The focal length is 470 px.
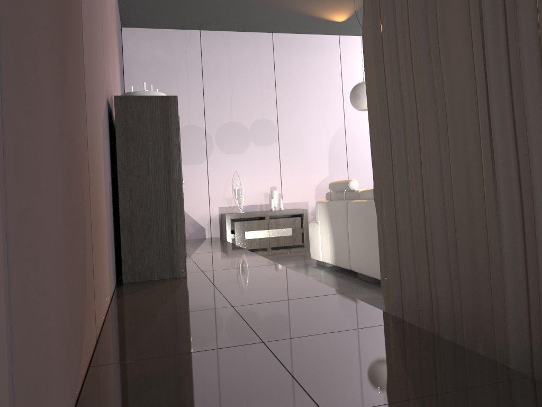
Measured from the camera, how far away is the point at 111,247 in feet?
8.14

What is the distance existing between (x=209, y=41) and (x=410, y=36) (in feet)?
16.1

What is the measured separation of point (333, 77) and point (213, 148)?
2.02 metres

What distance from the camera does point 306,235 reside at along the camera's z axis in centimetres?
606

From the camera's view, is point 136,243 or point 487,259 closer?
point 487,259

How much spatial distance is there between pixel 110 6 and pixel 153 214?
6.13 feet

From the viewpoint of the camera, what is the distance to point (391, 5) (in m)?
1.87

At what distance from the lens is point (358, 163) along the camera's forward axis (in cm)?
675

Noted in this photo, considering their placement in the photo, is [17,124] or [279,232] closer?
[17,124]

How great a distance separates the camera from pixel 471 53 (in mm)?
1446

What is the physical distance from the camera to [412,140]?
1749 mm

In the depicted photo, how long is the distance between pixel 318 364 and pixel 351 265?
9.37ft

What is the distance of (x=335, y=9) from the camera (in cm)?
579

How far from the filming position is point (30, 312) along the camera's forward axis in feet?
2.35

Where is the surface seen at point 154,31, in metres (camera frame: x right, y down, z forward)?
(-1.51, -1.93, 6.08)

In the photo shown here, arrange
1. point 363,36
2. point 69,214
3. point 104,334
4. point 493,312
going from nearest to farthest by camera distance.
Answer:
point 69,214 → point 493,312 → point 104,334 → point 363,36

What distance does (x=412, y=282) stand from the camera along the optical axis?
1.82 meters

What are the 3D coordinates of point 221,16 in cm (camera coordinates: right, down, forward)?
(-61, -203, 580)

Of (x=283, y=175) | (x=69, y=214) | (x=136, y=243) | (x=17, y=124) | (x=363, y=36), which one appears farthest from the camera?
(x=283, y=175)

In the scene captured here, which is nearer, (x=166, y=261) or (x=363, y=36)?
(x=363, y=36)

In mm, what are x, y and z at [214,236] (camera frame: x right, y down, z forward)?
(-740, 739, 6158)

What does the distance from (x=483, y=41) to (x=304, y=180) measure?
5.15 metres

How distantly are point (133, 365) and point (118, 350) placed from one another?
0.17m
